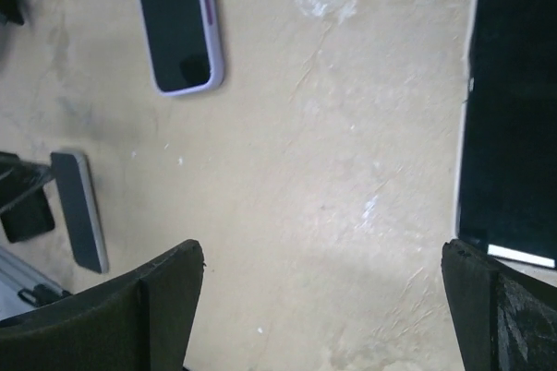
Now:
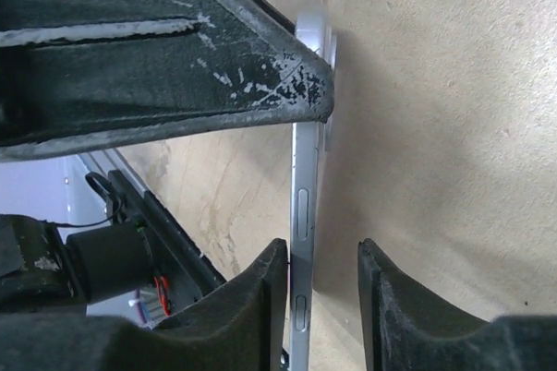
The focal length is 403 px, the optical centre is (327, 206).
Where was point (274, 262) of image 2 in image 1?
on the gripper
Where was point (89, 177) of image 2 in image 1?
[20, 293]
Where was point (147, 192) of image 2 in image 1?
[63, 291]
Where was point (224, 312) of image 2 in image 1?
on the gripper
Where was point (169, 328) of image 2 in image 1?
on the gripper
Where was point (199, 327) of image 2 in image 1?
on the gripper
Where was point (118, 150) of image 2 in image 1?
[39, 271]
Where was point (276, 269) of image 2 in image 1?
on the gripper
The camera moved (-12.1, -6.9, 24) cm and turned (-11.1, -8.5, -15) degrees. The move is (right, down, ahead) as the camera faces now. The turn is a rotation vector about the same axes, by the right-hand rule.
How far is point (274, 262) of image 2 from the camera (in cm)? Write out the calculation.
Same point in image 1: it moves with the camera, so can't triangulate
Depth by eye ≈ 11.7 cm
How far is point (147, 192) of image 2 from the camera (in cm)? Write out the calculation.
Same point in image 1: (63, 291)
Lens distortion: small
Without the rotation = (63, 291) rotated by (11.1, 8.5, 15) degrees = (140, 152)
Parallax in y = 152 - 192 = -40 px
Pixels from centre = 152 - 206 = -54 px
Depth = (focal length · move down - pixels from centre · move ahead) / parallax = (403 · (-6.9) - (-54) · 24) / (-40) = (-2780.7 - (-1296)) / (-40) = -1484.7 / (-40) = 37.1 cm
